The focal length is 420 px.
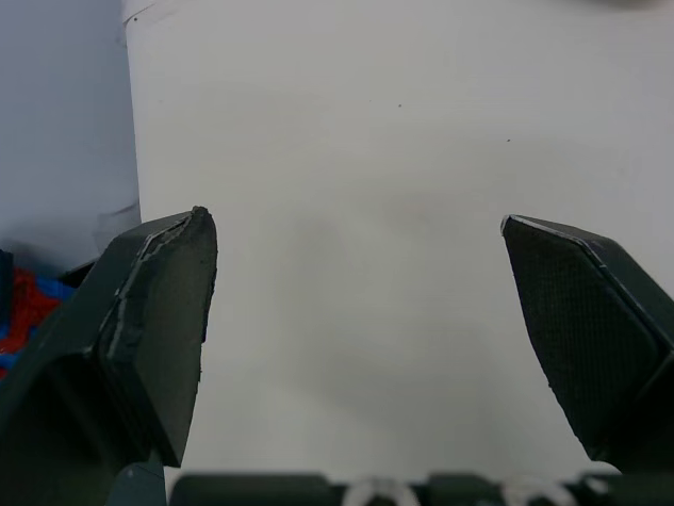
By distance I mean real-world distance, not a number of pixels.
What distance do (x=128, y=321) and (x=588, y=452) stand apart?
75 millimetres

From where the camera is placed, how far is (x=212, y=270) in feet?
0.313

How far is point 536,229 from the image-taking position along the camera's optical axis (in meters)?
0.086

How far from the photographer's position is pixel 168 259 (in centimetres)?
6.7

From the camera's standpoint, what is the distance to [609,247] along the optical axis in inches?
2.82

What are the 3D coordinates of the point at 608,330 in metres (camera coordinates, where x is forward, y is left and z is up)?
(0.064, -0.042, -0.012)

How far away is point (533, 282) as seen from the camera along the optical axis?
0.285 feet

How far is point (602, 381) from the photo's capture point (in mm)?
65

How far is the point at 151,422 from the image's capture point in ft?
0.201

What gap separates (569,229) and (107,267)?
0.275 feet

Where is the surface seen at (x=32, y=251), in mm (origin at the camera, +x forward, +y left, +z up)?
(857, 634, 2)

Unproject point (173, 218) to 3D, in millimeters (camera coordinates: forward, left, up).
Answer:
(88, 35, 7)

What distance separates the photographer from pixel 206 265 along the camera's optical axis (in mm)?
90

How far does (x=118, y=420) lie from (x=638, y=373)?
2.91 inches

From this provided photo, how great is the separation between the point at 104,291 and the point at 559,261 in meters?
0.077

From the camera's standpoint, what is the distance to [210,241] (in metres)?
0.094
